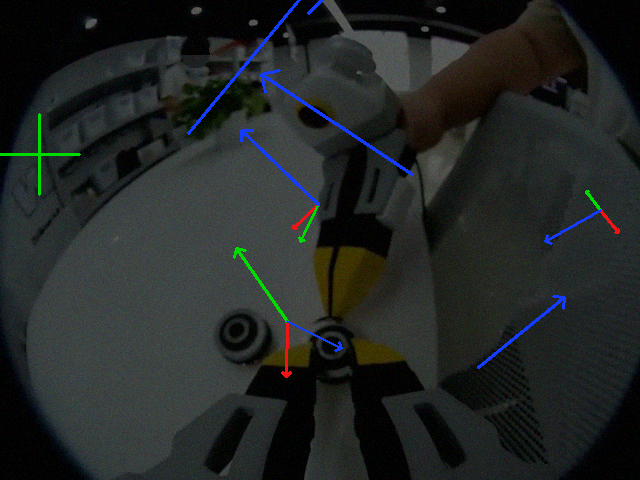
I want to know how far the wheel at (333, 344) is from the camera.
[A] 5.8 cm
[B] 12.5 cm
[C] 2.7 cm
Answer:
[B] 12.5 cm
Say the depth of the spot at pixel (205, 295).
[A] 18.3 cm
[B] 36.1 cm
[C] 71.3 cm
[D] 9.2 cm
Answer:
[A] 18.3 cm
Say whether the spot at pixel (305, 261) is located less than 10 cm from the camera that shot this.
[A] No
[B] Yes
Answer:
[A] No
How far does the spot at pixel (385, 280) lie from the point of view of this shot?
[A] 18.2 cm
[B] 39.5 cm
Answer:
[A] 18.2 cm
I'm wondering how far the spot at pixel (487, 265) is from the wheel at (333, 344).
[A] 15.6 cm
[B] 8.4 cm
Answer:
[A] 15.6 cm
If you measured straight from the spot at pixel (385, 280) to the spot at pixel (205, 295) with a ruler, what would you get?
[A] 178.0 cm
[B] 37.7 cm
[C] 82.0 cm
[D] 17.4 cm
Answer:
[D] 17.4 cm
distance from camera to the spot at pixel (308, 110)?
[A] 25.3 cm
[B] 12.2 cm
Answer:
[B] 12.2 cm
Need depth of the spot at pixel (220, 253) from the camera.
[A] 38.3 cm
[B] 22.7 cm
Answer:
[B] 22.7 cm
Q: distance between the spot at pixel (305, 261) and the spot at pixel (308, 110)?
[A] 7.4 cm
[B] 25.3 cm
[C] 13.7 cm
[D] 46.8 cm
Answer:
[C] 13.7 cm
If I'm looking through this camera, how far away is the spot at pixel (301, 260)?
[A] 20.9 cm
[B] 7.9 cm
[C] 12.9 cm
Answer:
[A] 20.9 cm
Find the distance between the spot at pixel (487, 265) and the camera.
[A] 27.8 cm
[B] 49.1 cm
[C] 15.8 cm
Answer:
[C] 15.8 cm
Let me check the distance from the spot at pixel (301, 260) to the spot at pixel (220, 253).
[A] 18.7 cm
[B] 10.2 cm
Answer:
[B] 10.2 cm
